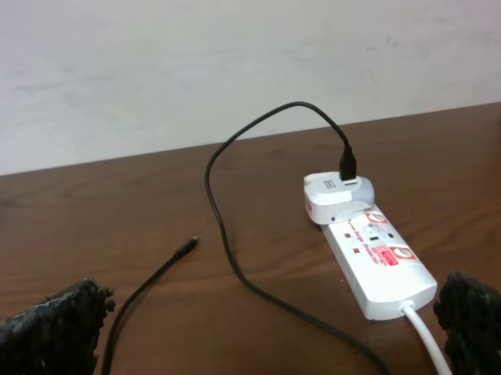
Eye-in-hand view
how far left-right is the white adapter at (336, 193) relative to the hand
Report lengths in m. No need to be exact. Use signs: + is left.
-0.07
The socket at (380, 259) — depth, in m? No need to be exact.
0.30
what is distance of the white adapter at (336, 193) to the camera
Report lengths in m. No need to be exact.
0.35
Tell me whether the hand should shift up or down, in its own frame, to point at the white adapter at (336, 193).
down
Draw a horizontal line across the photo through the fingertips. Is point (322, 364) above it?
no
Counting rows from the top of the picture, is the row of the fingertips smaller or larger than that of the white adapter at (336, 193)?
larger
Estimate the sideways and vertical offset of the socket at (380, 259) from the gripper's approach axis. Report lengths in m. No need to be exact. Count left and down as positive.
[-0.10, 0.11]
